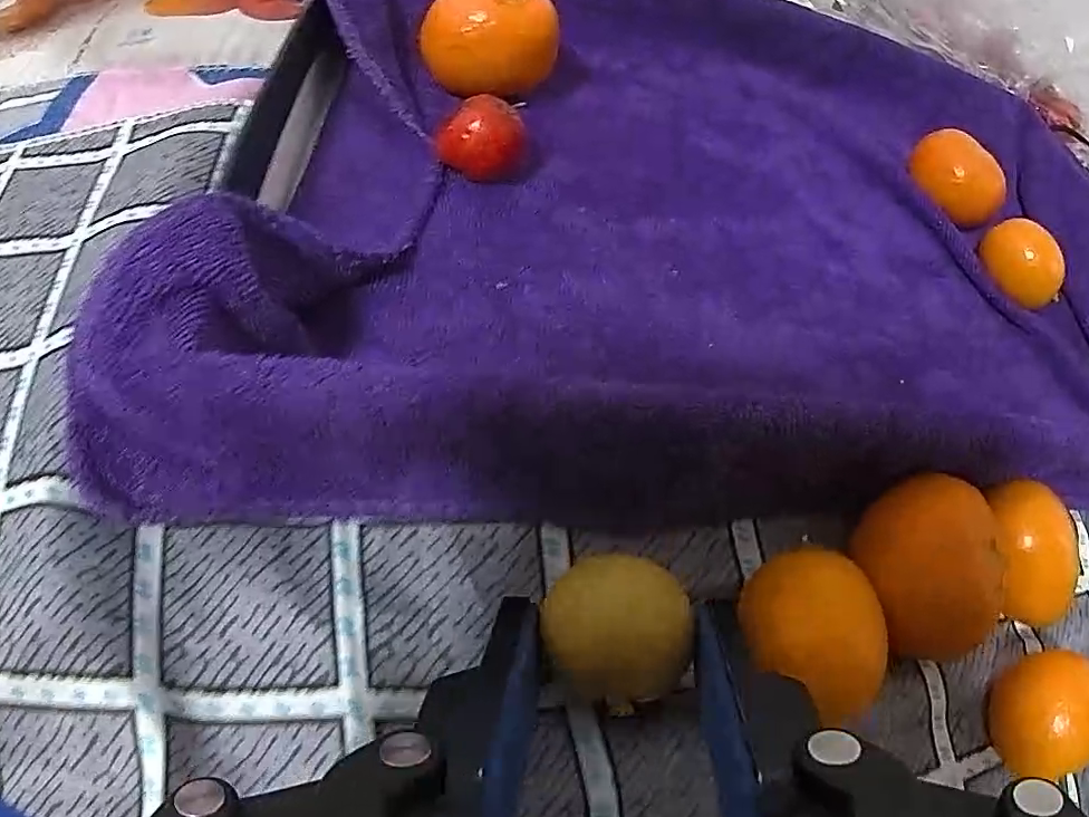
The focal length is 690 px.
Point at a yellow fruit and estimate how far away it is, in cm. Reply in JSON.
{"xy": [615, 626], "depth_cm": 10.9}
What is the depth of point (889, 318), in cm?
19.8
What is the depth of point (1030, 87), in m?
0.295
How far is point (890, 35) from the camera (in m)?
0.286
